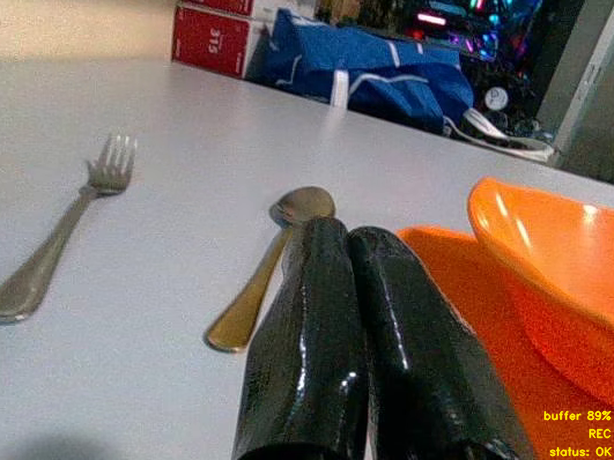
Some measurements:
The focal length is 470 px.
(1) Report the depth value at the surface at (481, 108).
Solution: 100.0 cm.
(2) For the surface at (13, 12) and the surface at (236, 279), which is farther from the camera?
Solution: The surface at (13, 12).
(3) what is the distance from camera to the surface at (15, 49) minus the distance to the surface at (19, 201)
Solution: 31.6 cm.
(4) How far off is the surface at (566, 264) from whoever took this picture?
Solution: 28.1 cm.
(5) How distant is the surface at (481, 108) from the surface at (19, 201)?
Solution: 94.2 cm.
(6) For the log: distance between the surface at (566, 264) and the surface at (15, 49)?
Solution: 66.5 cm.
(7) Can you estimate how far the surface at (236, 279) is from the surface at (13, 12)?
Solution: 55.0 cm.
